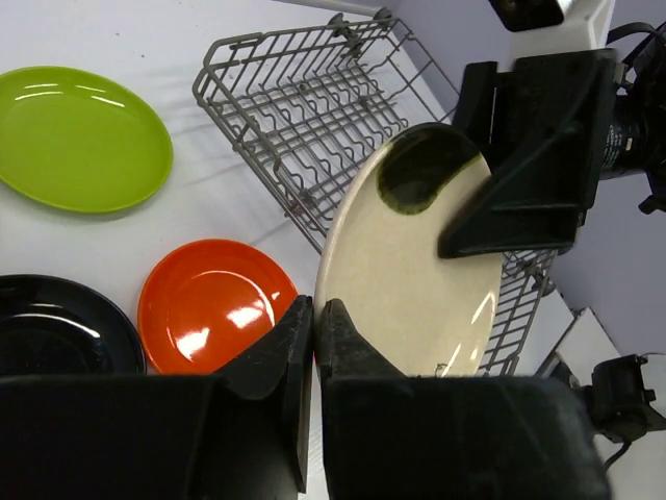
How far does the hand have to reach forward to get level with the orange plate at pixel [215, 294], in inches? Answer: 4.9 in
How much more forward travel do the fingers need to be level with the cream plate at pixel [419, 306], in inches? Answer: 0.8 in
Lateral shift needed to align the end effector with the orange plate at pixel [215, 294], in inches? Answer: 4.1 in left
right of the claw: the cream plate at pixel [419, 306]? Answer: Yes
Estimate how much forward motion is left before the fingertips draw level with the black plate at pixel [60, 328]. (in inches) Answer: 2.4 in
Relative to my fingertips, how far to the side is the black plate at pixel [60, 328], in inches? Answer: 7.6 in left
